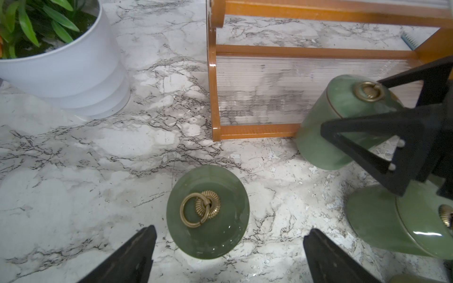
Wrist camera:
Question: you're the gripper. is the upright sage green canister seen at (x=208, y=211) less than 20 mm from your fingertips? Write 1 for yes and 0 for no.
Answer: 0

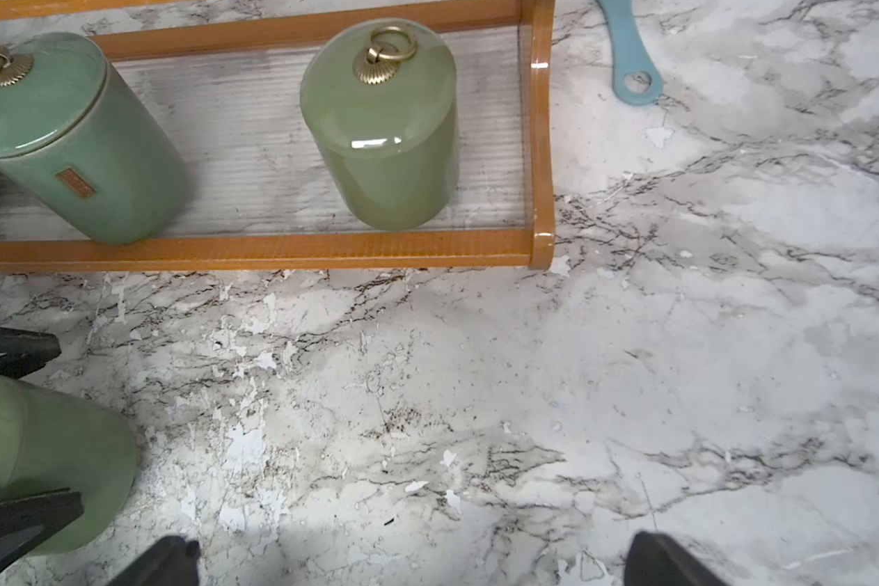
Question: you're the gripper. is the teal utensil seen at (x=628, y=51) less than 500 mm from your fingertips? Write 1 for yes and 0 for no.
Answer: 1

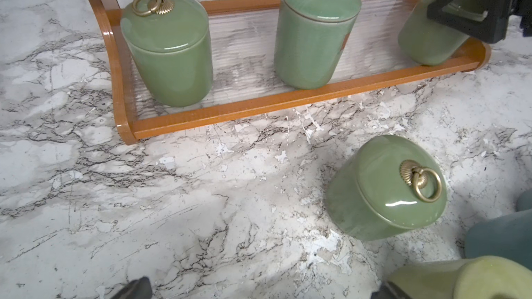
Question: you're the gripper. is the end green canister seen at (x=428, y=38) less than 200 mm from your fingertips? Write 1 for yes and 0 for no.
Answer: 0

